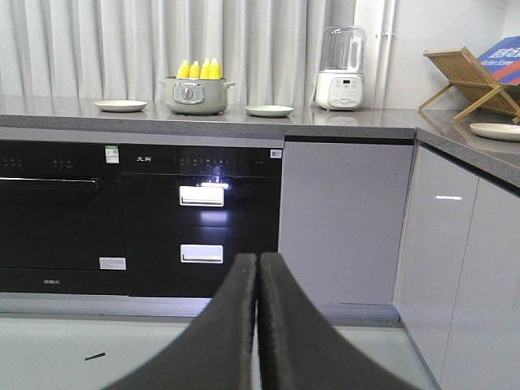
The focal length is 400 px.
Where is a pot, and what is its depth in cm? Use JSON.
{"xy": [199, 97], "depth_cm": 149.3}
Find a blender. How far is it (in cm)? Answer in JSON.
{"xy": [340, 76], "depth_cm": 177.7}
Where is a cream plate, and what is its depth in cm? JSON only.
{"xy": [114, 106], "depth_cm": 152.2}
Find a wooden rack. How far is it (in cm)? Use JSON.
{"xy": [465, 72], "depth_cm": 163.8}
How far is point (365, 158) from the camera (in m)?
1.449
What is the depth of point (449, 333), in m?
1.164
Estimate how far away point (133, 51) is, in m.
1.943
